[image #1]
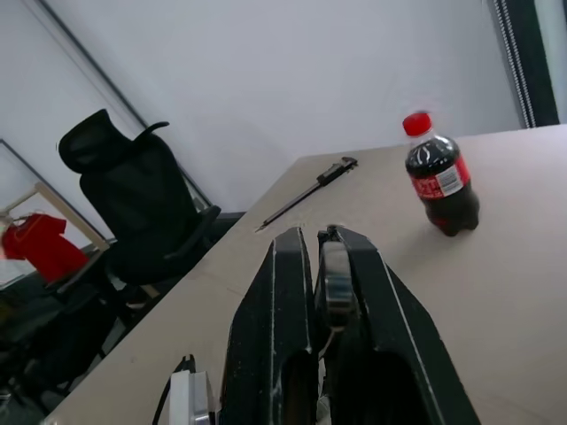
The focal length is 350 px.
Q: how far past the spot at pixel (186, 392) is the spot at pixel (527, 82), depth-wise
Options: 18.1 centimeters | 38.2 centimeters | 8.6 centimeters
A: 38.2 centimeters
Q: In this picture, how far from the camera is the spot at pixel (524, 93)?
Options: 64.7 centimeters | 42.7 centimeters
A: 64.7 centimeters
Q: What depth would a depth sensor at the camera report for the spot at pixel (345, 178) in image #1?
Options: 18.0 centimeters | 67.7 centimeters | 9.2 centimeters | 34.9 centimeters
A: 67.7 centimeters
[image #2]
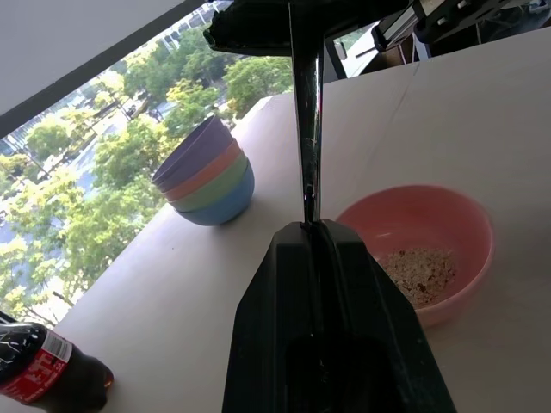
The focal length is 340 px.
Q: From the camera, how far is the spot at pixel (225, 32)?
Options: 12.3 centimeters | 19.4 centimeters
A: 12.3 centimeters
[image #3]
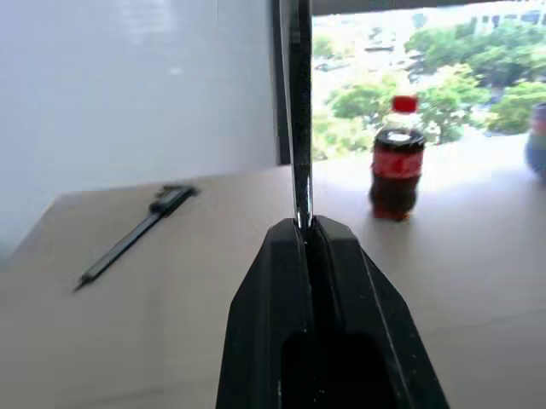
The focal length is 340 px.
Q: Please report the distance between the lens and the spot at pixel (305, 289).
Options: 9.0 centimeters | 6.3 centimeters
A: 6.3 centimeters
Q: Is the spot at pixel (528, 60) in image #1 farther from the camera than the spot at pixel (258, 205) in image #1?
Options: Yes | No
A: No
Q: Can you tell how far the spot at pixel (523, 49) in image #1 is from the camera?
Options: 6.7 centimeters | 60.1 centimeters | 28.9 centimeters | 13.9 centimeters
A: 60.1 centimeters
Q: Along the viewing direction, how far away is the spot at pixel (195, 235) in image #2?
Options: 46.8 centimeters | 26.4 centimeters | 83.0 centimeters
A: 46.8 centimeters
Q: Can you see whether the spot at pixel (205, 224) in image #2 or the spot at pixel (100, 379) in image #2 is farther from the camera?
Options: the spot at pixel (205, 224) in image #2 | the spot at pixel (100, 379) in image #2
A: the spot at pixel (205, 224) in image #2
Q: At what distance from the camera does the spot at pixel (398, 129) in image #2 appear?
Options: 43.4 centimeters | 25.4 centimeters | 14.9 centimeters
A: 43.4 centimeters
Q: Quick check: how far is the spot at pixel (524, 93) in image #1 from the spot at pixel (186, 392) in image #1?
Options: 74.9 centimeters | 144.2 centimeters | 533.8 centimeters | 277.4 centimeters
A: 74.9 centimeters
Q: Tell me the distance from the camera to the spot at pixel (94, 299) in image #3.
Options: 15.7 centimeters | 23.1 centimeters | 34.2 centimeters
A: 34.2 centimeters
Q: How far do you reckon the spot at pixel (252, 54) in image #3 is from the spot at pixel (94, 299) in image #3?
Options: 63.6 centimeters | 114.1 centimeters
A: 63.6 centimeters
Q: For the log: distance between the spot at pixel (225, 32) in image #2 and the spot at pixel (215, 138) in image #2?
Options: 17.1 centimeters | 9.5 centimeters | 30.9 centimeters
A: 30.9 centimeters
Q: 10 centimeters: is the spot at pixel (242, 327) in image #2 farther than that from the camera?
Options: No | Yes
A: No
